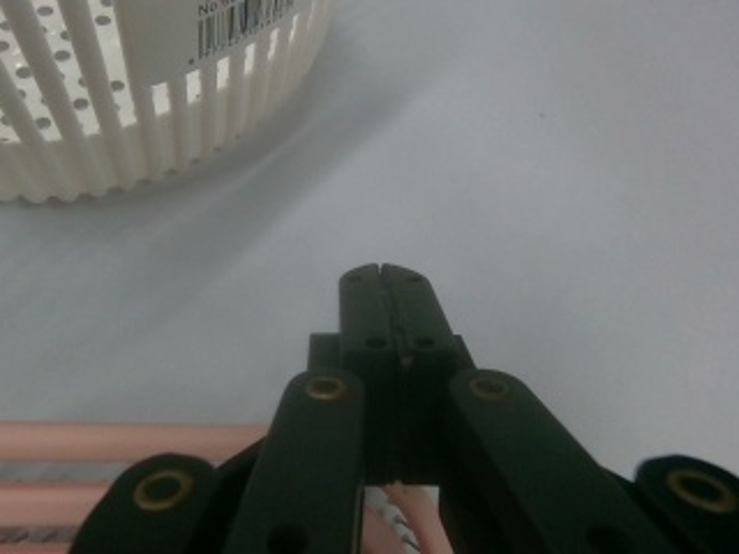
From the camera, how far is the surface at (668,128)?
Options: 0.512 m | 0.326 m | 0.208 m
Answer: 0.208 m
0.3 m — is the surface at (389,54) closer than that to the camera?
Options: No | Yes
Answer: Yes
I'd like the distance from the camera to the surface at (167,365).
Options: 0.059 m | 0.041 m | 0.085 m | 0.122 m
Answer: 0.122 m
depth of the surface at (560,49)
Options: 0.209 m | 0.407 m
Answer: 0.209 m
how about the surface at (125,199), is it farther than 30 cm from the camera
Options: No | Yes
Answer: No
